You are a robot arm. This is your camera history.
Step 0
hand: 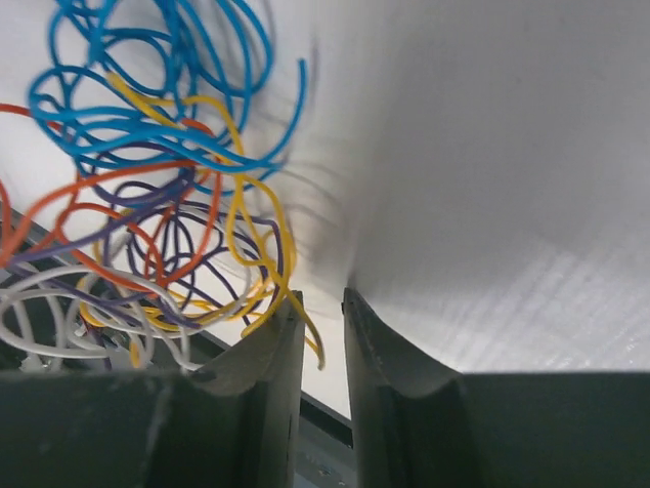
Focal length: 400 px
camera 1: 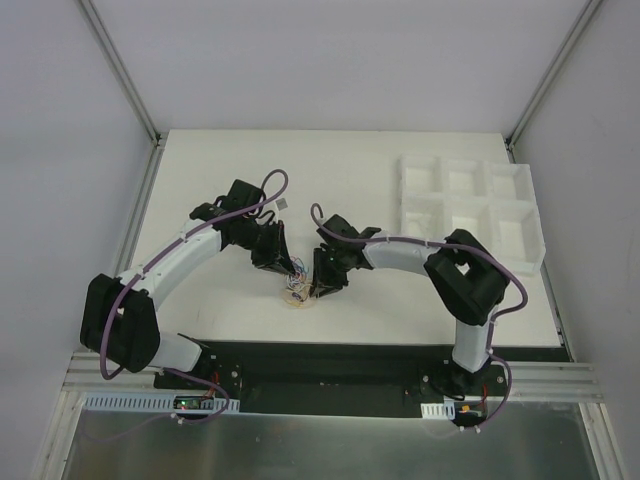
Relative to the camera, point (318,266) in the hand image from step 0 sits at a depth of 0.16 m.
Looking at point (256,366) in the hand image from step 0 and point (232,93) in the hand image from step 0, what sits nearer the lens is point (256,366) in the hand image from step 0.
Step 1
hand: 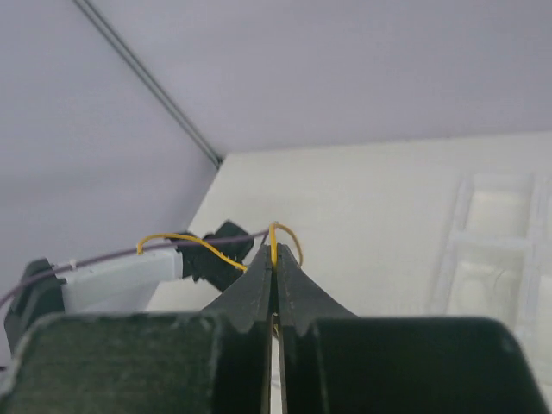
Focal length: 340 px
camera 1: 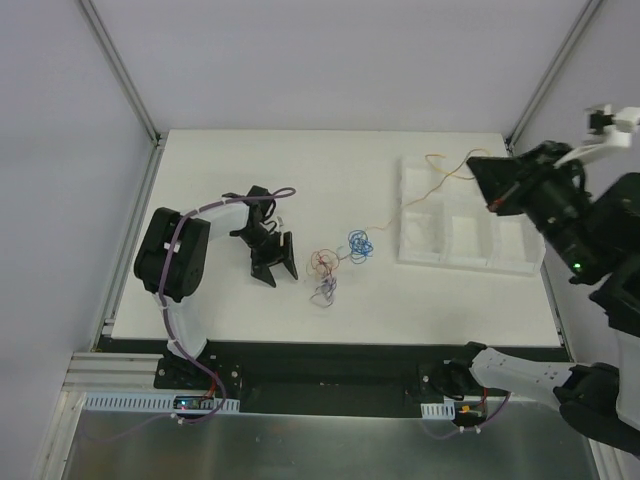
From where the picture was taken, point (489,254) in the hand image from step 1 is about 0.57 m away.
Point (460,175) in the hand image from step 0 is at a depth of 0.11 m.
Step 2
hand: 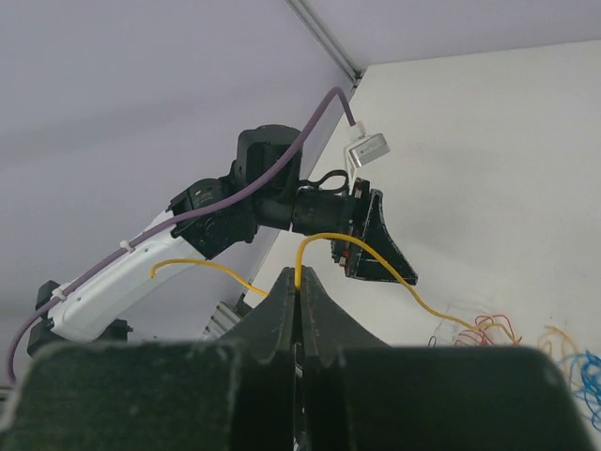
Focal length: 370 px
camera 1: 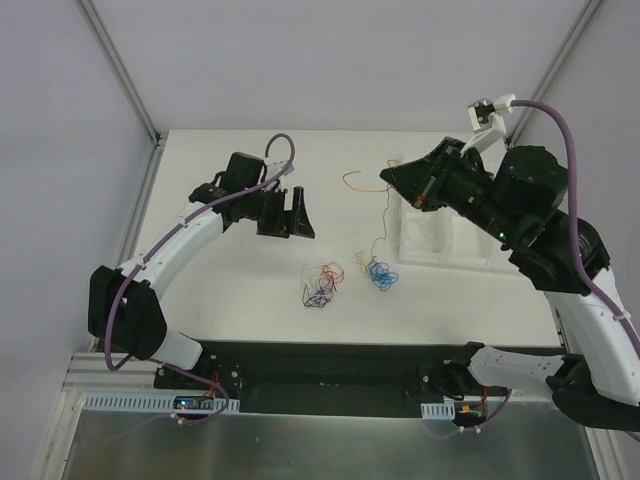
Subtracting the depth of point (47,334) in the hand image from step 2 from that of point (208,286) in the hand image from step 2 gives 0.58 m.
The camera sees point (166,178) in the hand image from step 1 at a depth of 1.07 m.
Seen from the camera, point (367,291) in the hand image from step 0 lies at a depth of 0.16 m.
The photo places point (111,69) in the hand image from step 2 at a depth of 0.67 m.
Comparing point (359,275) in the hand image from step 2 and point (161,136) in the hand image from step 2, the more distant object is point (161,136) in the hand image from step 2.
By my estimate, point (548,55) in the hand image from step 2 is 0.66 m from the camera.
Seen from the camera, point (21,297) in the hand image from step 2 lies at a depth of 0.68 m.
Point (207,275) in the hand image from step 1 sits 0.60 m from the camera.
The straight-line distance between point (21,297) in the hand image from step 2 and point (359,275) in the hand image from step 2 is 0.66 m.
